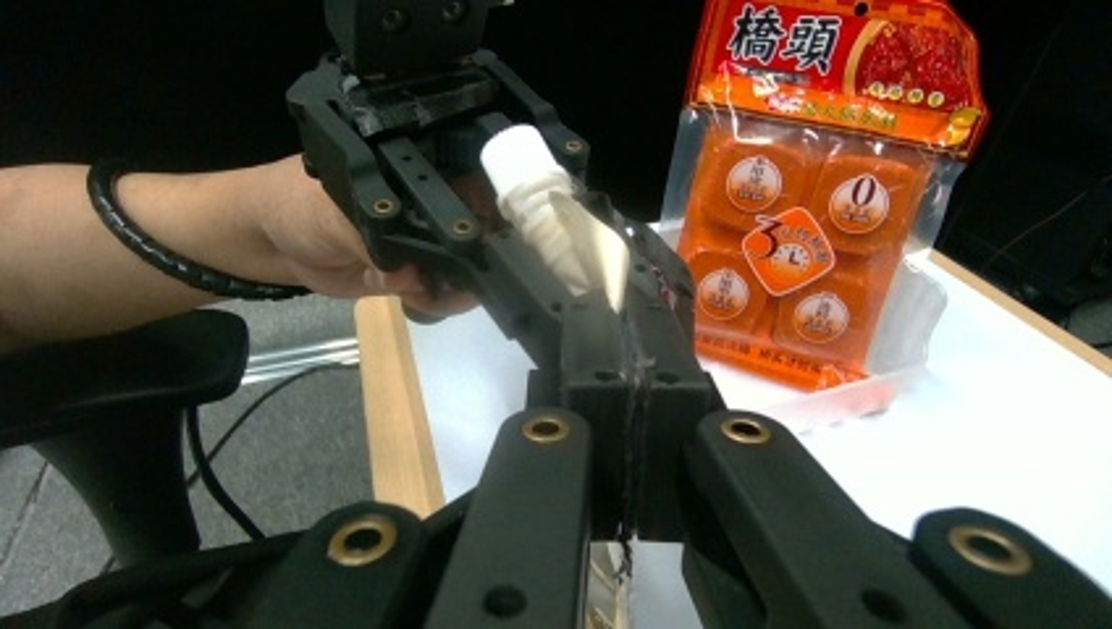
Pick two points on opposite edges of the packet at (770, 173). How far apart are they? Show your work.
Actual size ≈ 17.8 cm
Edge pixels: (675, 154), (942, 209)
Size in pixels = √((942 - 675)² + (209 - 154)²) = 273 px
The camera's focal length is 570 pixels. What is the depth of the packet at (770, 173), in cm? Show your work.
Depth = focal length × actual size / size in pixels = 570 × 17.8 / 273 = 37.2 cm
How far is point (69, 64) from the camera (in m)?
0.674
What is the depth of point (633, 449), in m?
0.081
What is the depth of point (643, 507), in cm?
8.3
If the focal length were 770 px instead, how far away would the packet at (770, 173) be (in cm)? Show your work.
Depth = focal length × actual size / size in pixels = 770 × 17.8 / 273 = 50.2 cm
